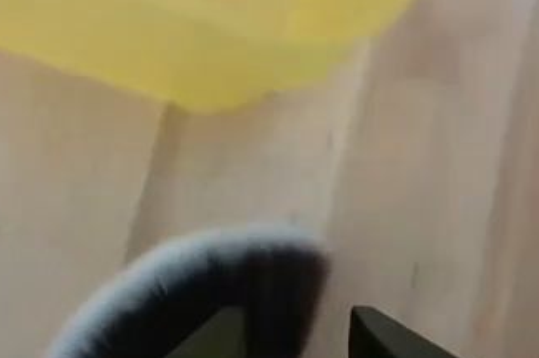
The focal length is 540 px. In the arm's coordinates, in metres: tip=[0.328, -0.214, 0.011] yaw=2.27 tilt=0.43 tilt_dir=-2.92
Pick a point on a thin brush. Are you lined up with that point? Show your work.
Thin brush: pixel (249, 267)
Spot straight below the gripper: (278, 316)
Offset right in the picture: about -0.006 m
Offset up in the picture: about 0.012 m
Picture right, in the arm's axes = (cos(yaw), sin(yaw)) = (cos(2.27), sin(2.27)) = (-0.644, 0.765)
Picture up, in the arm's axes = (-sin(yaw), cos(yaw)) = (-0.765, -0.644)
Move = offset right * picture right + offset up * picture up = -0.006 * (-0.644, 0.765) + 0.012 * (-0.765, -0.644) = (-0.005, -0.012) m
Goal = tip + move = (0.328, -0.214) + (-0.005, -0.012) = (0.323, -0.226) m
Length of the move = sqrt((-0.005)^2 + (-0.012)^2) = 0.013 m
Lined up (within 0.02 m)? 0.013 < 0.02, so yes
